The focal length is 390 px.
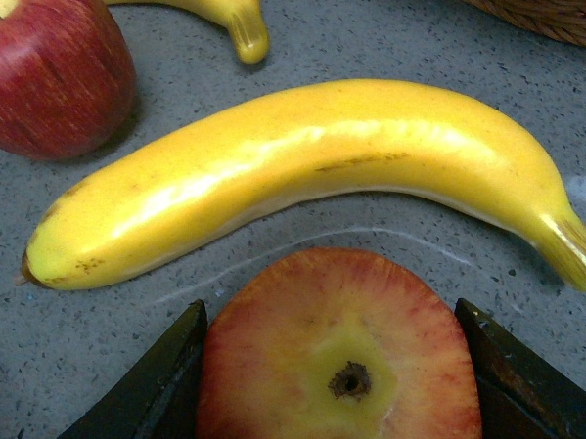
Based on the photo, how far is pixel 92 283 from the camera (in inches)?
5.08

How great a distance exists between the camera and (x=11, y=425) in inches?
5.04

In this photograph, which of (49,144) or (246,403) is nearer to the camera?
(246,403)

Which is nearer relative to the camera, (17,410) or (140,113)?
(17,410)

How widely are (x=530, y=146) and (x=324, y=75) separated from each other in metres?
0.099

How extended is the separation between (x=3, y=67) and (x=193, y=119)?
0.075m

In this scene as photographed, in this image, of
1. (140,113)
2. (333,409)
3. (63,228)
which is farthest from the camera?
(140,113)

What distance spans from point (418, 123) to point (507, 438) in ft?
0.309

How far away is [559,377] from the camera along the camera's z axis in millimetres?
70

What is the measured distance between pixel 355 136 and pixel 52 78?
0.102 metres

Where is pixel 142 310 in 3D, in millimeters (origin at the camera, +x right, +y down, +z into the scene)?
(-56, 34, 144)

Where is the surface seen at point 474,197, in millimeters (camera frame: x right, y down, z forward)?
(63, -8, 135)

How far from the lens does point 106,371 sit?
13.5 cm

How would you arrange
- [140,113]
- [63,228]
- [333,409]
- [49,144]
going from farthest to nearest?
[140,113]
[49,144]
[63,228]
[333,409]

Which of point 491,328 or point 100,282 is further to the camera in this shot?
point 100,282

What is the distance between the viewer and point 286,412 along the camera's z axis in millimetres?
73

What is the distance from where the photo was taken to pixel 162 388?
68 mm

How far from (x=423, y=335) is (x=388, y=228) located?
0.082 metres

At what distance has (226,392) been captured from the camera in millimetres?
75

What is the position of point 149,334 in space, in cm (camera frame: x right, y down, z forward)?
(-5.2, 4.2, 14.0)

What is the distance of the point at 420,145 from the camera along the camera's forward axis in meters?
0.132

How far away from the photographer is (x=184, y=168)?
12.7 centimetres

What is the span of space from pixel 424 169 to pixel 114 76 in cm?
11.8
